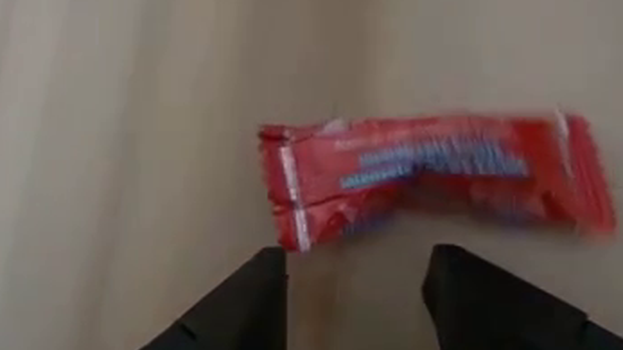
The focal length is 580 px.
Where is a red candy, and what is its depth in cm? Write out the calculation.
Location: (505, 167)
Edge pixels: (267, 188), (601, 169)
Span in pixels = √((601 − 267)² + (188 − 169)²) = 335 px
True span ≈ 5.7 cm
Distance = focal length × true span ÷ span in pixels = 580 × 5.7 ÷ 335 = 9.9 cm
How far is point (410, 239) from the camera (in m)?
0.109
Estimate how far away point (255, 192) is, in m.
0.116
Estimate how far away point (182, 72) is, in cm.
12.3
